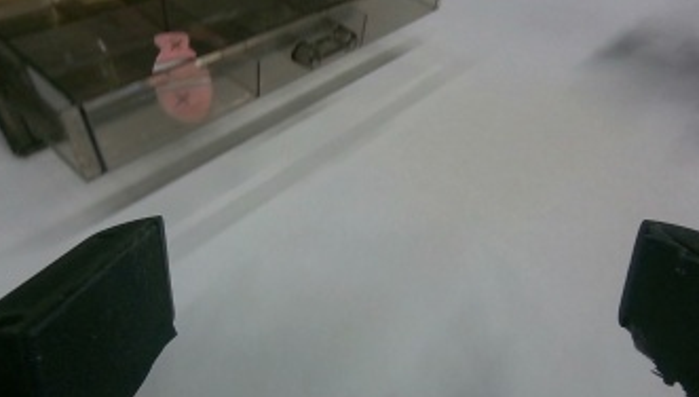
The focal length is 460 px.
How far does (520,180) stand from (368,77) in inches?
4.51

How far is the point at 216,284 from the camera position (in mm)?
173

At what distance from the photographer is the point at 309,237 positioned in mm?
193

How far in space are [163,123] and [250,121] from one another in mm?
78

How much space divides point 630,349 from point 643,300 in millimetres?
111

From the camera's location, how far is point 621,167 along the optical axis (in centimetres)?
24.8

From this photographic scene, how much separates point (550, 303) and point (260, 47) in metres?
0.155

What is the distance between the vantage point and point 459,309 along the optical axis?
0.175 meters

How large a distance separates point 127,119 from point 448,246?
133mm

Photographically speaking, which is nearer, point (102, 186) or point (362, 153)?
point (102, 186)

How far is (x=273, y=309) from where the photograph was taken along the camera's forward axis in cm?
16.8

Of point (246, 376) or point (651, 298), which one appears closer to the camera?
point (651, 298)

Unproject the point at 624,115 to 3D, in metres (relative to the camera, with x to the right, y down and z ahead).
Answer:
(0.171, -0.052, 0.286)

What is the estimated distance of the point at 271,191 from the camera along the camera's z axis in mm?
210

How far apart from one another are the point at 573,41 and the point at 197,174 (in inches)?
11.81

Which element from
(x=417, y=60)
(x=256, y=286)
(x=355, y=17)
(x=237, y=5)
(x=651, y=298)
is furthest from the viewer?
(x=417, y=60)

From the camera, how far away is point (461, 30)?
1.144ft

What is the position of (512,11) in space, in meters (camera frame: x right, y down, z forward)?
(0.134, -0.154, 0.383)

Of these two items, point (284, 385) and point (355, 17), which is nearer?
point (284, 385)

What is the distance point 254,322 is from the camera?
0.535 ft

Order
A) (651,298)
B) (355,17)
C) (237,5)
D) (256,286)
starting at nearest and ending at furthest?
1. (651,298)
2. (256,286)
3. (355,17)
4. (237,5)

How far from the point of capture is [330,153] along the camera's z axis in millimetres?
233

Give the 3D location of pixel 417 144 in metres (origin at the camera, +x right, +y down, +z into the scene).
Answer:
(0.036, -0.028, 0.244)
